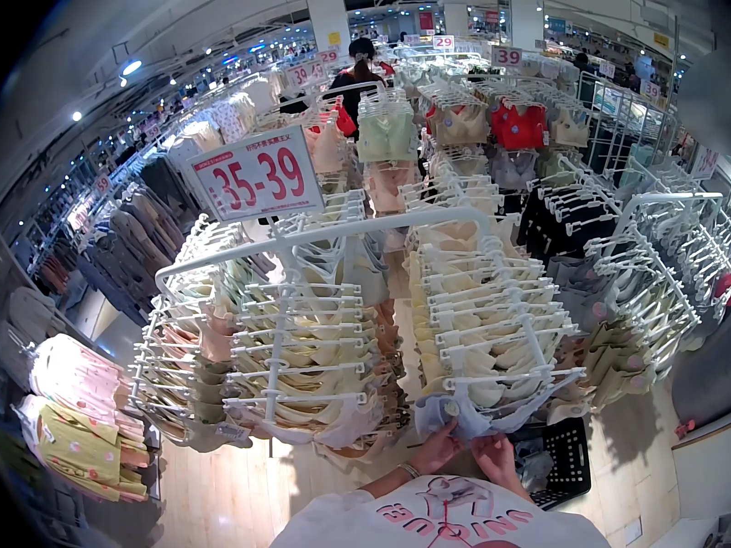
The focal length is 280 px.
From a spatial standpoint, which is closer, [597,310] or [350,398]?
[350,398]

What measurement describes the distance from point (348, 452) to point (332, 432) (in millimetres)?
422

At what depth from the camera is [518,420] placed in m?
0.44

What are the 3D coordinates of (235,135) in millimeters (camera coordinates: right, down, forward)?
(-1863, -1928, 3306)

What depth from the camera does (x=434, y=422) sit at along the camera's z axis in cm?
51.9

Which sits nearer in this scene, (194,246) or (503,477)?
(503,477)

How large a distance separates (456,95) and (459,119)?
0.492 ft

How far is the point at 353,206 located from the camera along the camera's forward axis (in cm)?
72.3

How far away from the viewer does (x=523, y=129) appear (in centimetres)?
122.6

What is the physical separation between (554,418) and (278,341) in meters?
0.87

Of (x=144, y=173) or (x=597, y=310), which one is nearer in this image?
(x=597, y=310)

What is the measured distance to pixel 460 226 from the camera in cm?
78.0

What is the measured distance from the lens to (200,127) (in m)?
2.45

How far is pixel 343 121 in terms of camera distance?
4.898ft

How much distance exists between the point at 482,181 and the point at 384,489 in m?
0.81

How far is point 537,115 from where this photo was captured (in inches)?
46.74

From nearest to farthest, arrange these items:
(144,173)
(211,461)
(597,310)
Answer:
1. (597,310)
2. (211,461)
3. (144,173)

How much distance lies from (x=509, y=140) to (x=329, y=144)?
0.96 m

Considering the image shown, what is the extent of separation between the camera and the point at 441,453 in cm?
48.4

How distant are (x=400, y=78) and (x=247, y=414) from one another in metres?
2.61

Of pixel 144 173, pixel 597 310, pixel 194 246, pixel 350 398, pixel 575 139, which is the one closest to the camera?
pixel 350 398

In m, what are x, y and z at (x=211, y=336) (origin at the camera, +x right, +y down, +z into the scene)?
(-0.403, 0.155, 0.638)

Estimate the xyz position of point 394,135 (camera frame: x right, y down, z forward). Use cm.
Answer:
(12.6, -66.1, 122.3)
